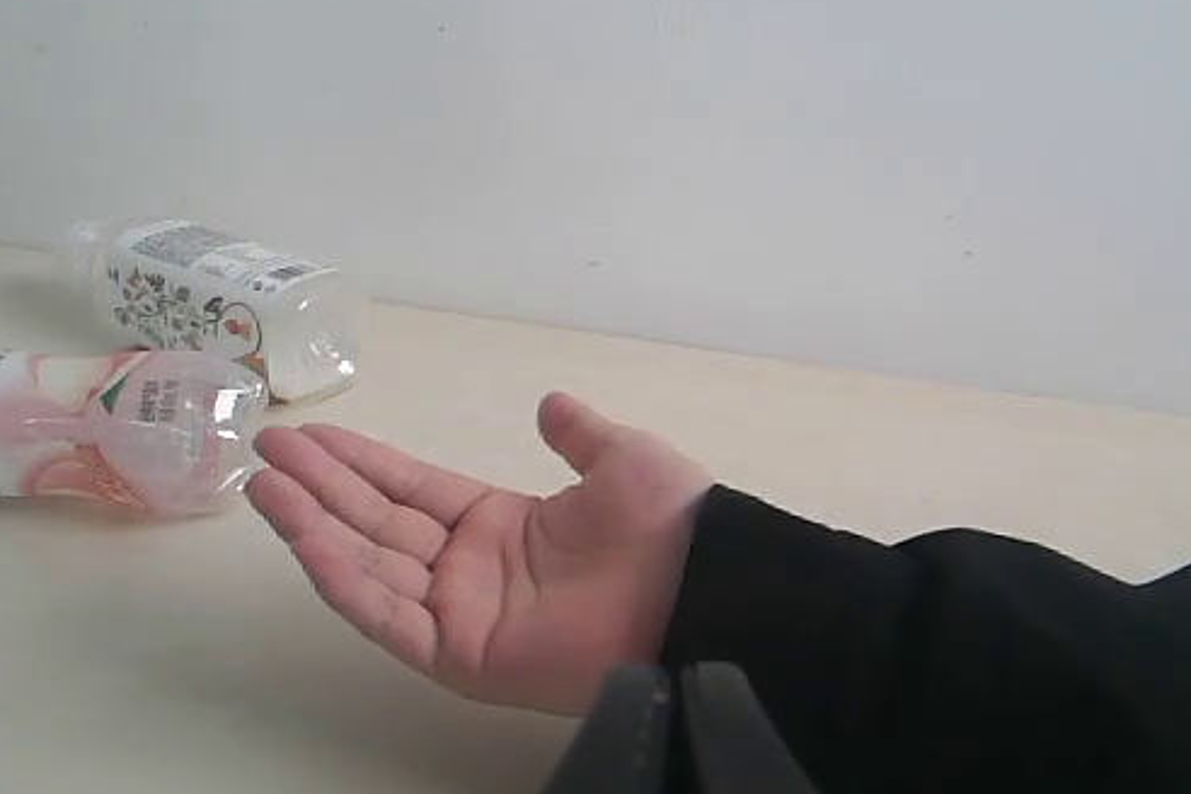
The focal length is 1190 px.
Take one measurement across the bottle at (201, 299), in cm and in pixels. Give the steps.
Real span ≈ 16.7 cm
Endpoints: (70, 255), (357, 351)
Span in pixels = √((357 − 70)² + (351 − 255)²) = 303 px
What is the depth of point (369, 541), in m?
0.34
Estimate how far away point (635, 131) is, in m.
0.66
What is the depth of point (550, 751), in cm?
39.9
